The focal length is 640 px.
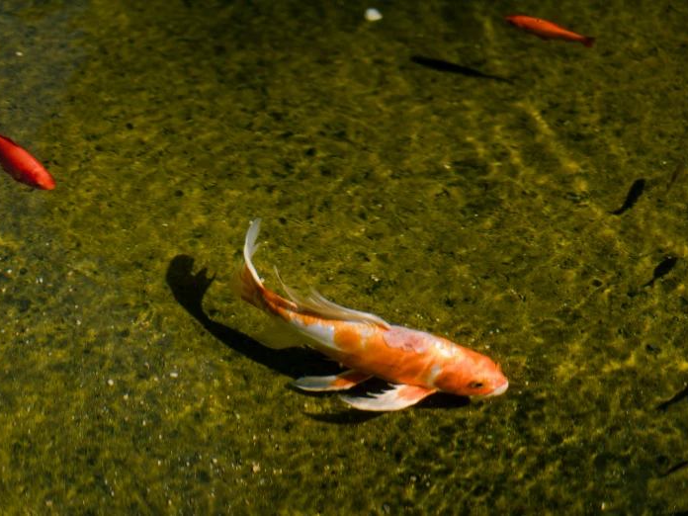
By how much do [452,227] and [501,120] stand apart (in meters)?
1.47

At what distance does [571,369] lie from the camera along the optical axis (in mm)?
4060

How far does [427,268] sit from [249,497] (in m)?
1.98

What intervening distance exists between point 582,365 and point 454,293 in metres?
0.95

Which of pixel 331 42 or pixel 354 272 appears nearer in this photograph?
pixel 354 272

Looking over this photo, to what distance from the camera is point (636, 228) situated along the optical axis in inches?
192

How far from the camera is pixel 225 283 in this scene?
4.39 m

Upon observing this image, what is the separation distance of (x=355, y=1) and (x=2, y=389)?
207 inches

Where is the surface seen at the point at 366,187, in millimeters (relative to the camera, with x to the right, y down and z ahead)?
(179, -568, 5125)

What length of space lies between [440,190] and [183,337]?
2.34 metres

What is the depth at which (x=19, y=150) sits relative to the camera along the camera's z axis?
456 centimetres

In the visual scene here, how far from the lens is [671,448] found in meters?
3.70

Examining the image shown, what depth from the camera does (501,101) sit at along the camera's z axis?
5.93m

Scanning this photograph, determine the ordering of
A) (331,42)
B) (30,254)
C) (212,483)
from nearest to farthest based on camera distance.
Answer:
1. (212,483)
2. (30,254)
3. (331,42)

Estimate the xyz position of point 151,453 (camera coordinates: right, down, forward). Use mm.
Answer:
(-1096, 1113, 3638)

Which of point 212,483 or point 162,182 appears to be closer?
point 212,483

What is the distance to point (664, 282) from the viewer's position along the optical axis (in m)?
4.52

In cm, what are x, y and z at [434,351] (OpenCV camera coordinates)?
(50, 52, 356)

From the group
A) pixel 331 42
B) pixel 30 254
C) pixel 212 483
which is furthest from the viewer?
pixel 331 42

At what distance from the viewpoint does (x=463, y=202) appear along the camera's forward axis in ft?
16.6

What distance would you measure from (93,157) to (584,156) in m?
4.09

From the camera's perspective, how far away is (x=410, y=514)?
3.47 metres
